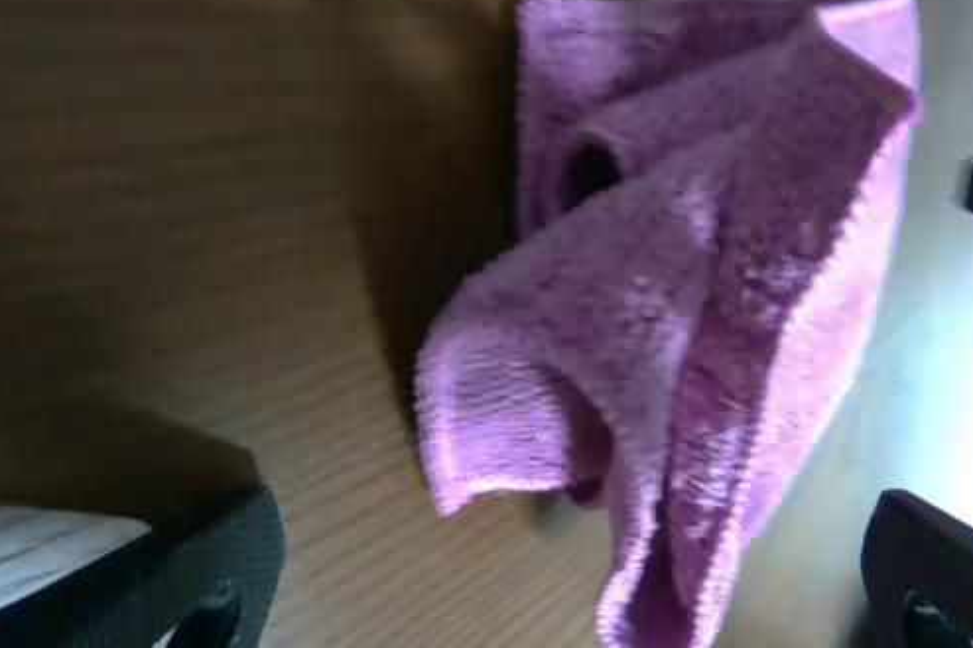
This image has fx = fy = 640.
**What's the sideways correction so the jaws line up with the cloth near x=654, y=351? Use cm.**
1.5 right

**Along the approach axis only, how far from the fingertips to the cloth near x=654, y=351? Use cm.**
1.4

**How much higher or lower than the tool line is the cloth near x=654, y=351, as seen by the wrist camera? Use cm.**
2.1 up

